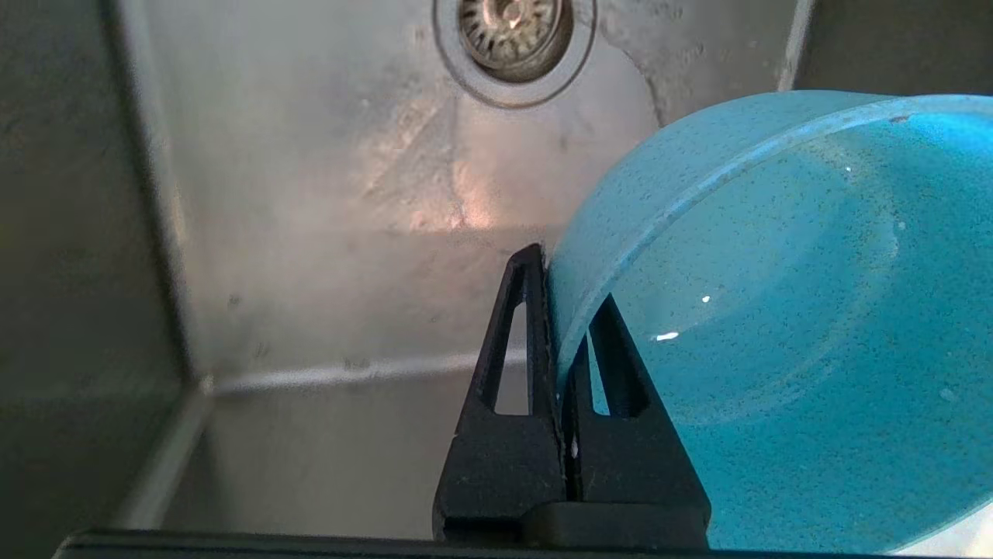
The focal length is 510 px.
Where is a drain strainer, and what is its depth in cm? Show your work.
Location: (515, 32)
Endpoints: (462, 41), (567, 41)
Apparent size = 567 − 462 = 105 px
True size ≈ 7.7 cm
Distance from the camera = focal length × true size / apparent size = 510 × 7.7 / 105 = 37.4 cm
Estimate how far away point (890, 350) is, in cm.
16.7
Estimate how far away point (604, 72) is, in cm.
38.3
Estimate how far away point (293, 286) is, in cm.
37.4
